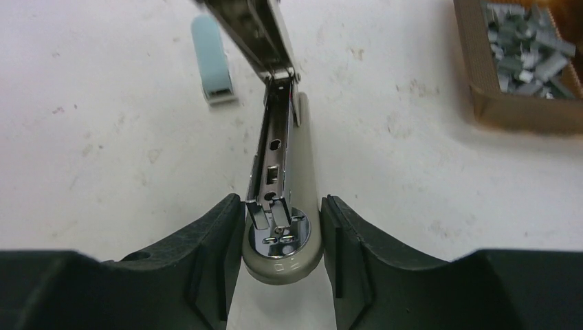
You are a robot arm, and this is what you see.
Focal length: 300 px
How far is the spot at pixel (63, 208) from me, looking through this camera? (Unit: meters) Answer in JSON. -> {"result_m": 0.222}
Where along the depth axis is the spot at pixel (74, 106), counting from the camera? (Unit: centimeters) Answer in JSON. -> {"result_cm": 27.2}
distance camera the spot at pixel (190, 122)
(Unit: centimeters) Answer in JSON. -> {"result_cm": 25.7}
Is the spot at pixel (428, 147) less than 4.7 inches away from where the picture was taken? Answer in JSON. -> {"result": false}
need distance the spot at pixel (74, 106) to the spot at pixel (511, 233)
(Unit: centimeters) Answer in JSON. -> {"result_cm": 36.8}
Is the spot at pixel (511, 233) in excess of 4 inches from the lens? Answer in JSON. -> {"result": true}
